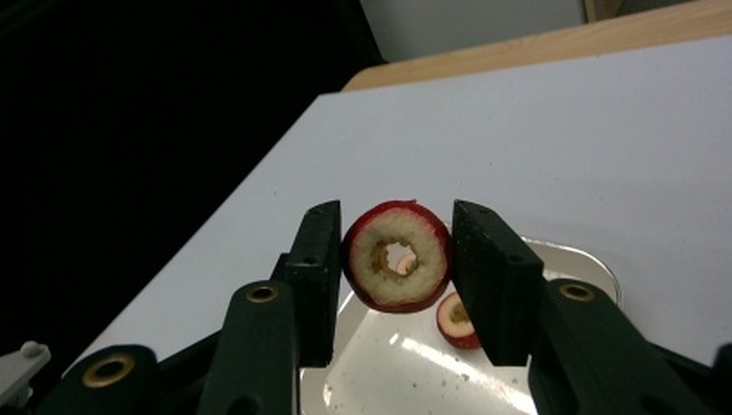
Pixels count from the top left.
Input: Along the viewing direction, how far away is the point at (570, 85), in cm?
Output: Maybe 31.4 cm.
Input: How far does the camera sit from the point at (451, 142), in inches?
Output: I'd estimate 13.7 in.
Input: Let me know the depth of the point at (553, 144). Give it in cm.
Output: It's about 28.1 cm away.
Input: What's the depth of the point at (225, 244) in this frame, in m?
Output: Around 0.445 m.
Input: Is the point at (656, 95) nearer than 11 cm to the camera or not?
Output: No.
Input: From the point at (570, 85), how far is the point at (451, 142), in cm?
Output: Best guess: 10.8 cm.
